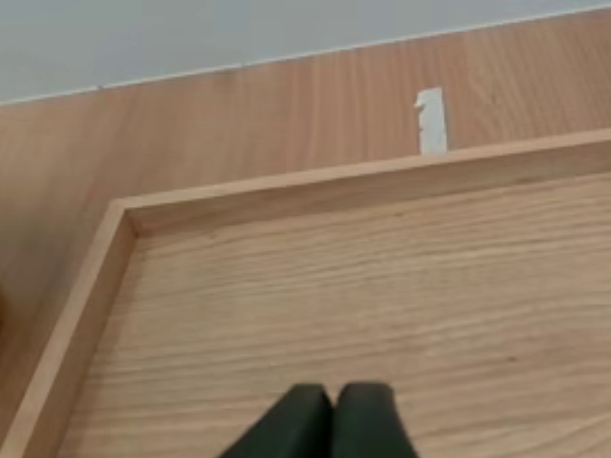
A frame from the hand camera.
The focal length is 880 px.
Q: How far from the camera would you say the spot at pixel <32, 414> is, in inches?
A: 11.1 in
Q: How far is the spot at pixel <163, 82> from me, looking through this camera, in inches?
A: 19.8 in
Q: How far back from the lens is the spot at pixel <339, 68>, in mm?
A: 466 mm
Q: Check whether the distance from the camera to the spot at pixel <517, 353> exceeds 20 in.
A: Nope
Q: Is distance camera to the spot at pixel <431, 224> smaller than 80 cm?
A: Yep
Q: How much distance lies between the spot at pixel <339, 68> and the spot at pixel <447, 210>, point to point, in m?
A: 0.159 m
